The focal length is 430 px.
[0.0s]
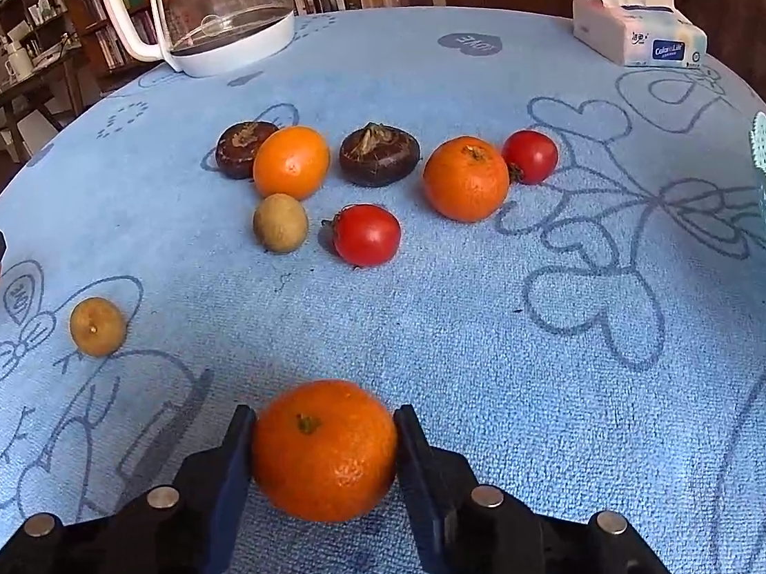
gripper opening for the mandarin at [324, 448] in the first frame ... 36 millimeters
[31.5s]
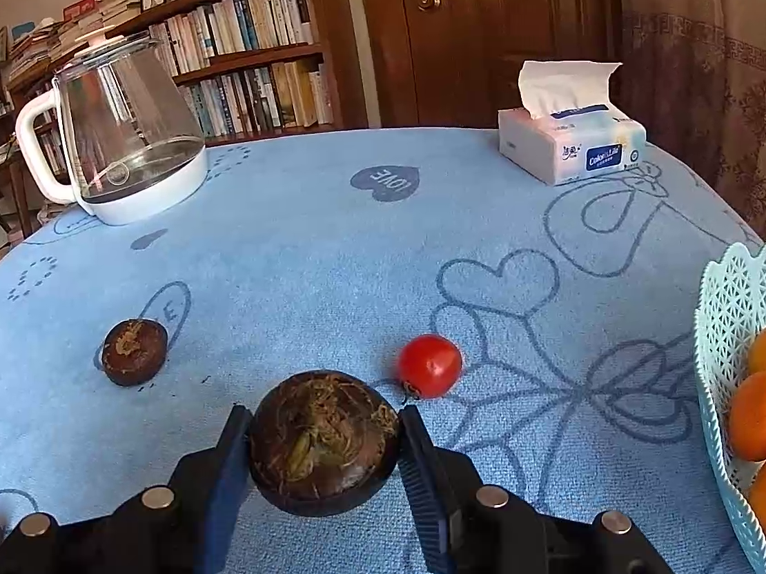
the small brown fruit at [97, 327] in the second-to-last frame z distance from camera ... 167 millimeters
